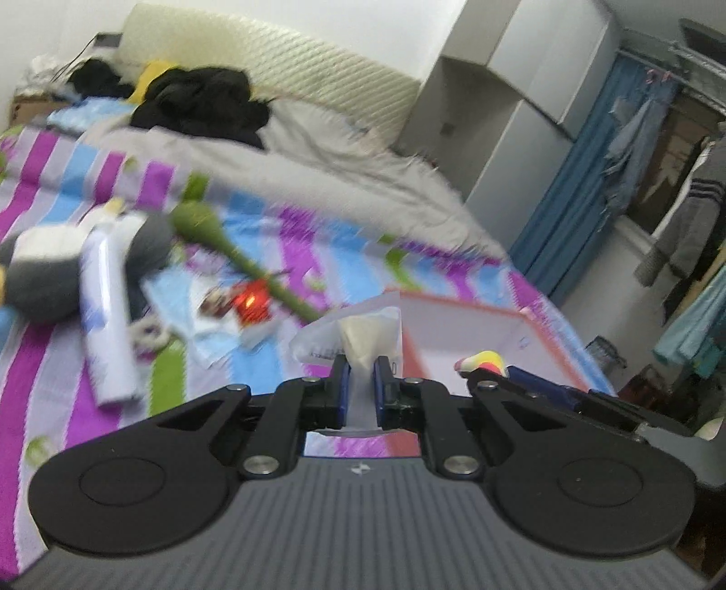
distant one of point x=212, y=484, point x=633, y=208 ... Point x=633, y=208
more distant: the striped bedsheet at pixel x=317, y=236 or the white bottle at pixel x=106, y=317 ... The striped bedsheet
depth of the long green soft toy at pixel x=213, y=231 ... 59.6 centimetres
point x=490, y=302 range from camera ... 88.6 centimetres
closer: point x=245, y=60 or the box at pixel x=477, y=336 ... The box at pixel x=477, y=336
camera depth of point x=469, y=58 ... 162.4 centimetres
